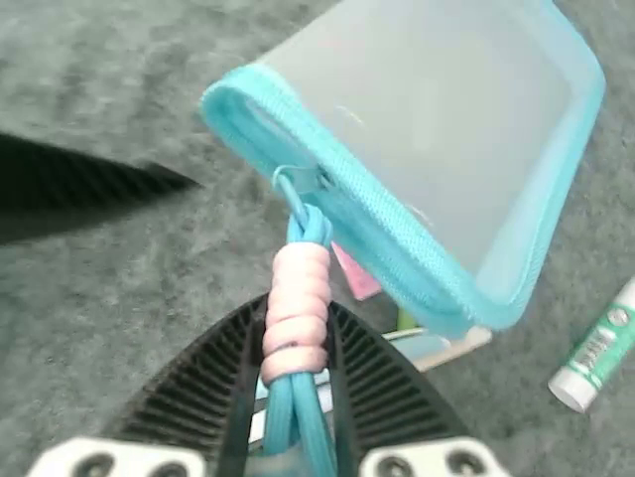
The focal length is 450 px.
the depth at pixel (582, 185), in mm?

268 mm

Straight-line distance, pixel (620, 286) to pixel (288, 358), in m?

0.238 m

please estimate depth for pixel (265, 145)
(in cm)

16.5 cm

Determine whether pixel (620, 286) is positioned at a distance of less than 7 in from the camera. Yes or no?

no

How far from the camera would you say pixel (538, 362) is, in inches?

9.7 in

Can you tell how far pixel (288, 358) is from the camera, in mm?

108 mm

